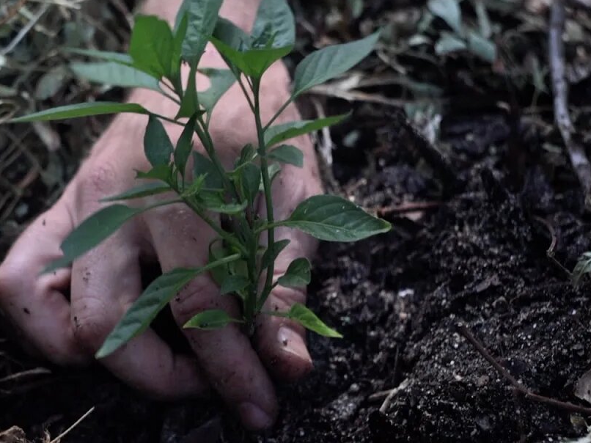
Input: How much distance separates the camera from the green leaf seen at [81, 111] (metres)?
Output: 0.383 metres
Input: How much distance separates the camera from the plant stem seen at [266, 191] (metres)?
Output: 0.421 metres
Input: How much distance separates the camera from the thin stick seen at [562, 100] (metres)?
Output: 0.559 metres
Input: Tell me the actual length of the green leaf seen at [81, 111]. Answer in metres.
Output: 0.047 metres
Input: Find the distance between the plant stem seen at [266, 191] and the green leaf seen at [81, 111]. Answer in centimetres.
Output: 8.0 centimetres
